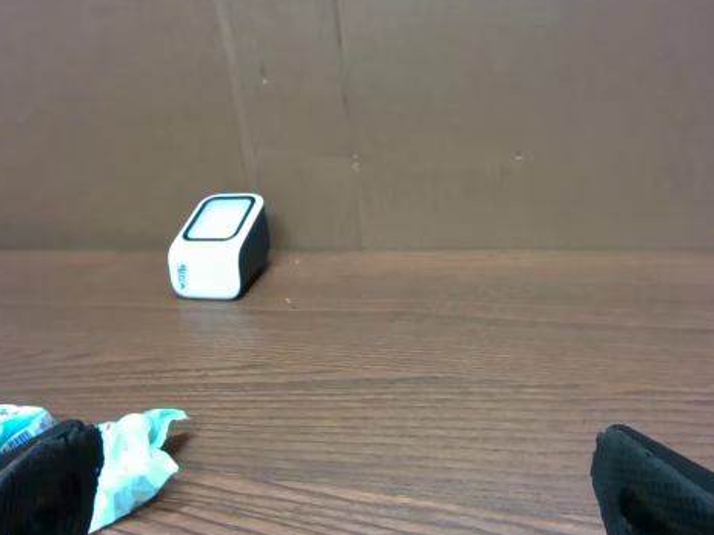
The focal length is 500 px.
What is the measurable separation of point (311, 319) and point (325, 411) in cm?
14.3

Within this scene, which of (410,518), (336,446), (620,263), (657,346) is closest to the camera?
(410,518)

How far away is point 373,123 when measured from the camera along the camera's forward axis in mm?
591

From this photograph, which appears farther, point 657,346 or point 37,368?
point 37,368

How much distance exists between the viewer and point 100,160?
2.361 ft

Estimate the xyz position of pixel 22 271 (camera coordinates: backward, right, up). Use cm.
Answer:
(-71.9, -48.6, -0.6)

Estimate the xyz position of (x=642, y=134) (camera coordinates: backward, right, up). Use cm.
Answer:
(-52.4, 30.2, 14.1)

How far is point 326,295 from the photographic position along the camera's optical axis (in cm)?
55.5

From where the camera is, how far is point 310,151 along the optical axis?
62.6cm

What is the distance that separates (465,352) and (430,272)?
6.27 inches

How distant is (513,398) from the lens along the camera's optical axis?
1.227 feet

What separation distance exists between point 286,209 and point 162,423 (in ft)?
1.24

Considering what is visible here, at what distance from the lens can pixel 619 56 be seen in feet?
1.64

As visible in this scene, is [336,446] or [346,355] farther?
[346,355]

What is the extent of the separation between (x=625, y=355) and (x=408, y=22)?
1.297 feet

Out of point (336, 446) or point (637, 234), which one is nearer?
point (336, 446)

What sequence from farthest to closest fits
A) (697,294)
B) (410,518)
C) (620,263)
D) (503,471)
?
(620,263)
(697,294)
(503,471)
(410,518)

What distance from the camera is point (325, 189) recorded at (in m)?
0.64

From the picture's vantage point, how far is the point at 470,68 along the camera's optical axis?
538 millimetres

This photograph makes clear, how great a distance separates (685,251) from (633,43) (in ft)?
0.78

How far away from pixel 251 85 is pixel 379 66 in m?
0.16

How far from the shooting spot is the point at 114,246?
78.5 centimetres

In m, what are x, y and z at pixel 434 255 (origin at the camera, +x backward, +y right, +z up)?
(-0.619, 0.096, 0.014)
